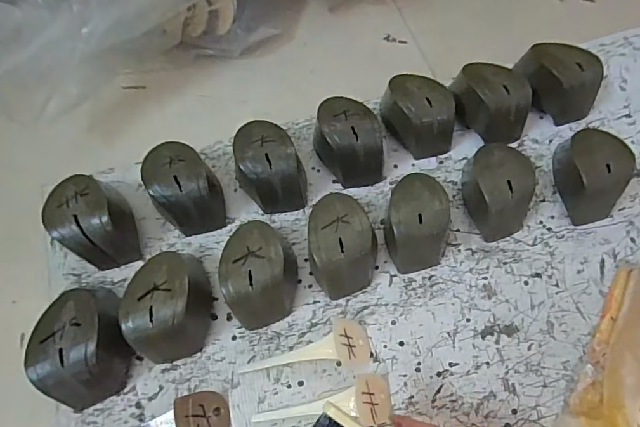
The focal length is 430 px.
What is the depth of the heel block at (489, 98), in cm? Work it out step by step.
Endpoints: (449, 88), (531, 89)
Real size ≈ 10.1 cm
Size in pixels = √((531 − 449)² + (89 − 88)²) = 82 px
Depth = focal length × real size / size in pixels = 430 × 10.1 / 82 = 53.0 cm
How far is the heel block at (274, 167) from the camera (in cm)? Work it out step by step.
Endpoints: (268, 121), (268, 214)
Real size ≈ 10.8 cm
Size in pixels = 214 − 121 = 93 px
Depth = focal length × real size / size in pixels = 430 × 10.8 / 93 = 49.9 cm
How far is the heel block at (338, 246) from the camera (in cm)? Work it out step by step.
Endpoints: (338, 192), (338, 299)
Real size ≈ 11.6 cm
Size in pixels = 299 − 192 = 107 px
Depth = focal length × real size / size in pixels = 430 × 11.6 / 107 = 46.6 cm
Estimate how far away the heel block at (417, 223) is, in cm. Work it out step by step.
Endpoints: (426, 174), (408, 273)
Real size ≈ 11.2 cm
Size in pixels = √((426 − 408)² + (273 − 174)²) = 101 px
Depth = focal length × real size / size in pixels = 430 × 11.2 / 101 = 47.7 cm
